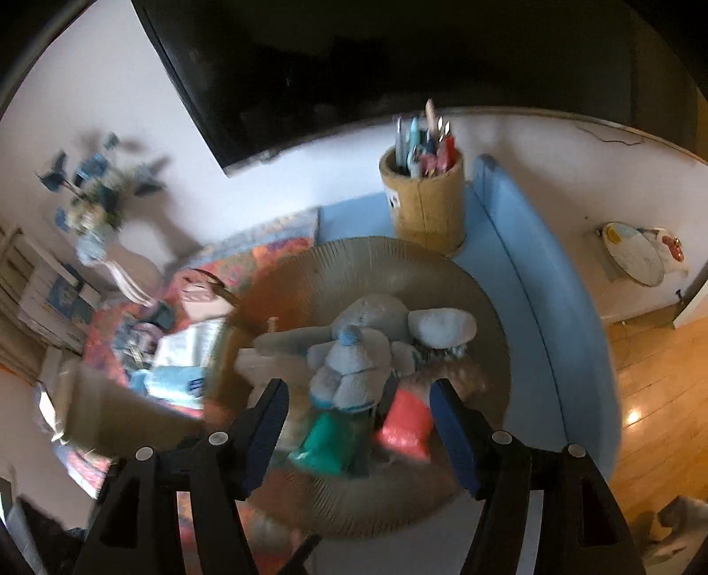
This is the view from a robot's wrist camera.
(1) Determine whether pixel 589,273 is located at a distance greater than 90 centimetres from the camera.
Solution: no
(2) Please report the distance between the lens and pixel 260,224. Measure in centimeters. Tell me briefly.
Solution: Close to 49.4 centimetres.
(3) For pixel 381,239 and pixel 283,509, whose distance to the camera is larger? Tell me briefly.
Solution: Pixel 381,239, by depth.
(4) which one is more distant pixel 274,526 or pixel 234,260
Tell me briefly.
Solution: Probably pixel 234,260.
